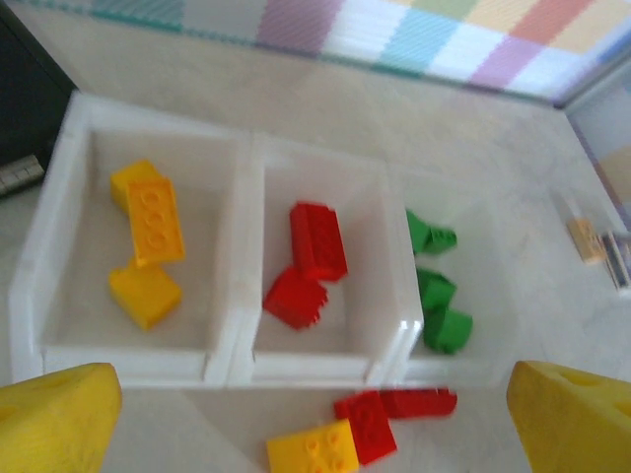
(1) Could you tell me whether the long red brick at column 419, row 402 would fit into a gap 5 centimeters wide?
Solution: Yes
(2) Looking at this photo, is the yellow brick at column 312, row 450 or the long red brick at column 419, row 402 farther from where the picture was taken?
Solution: The long red brick
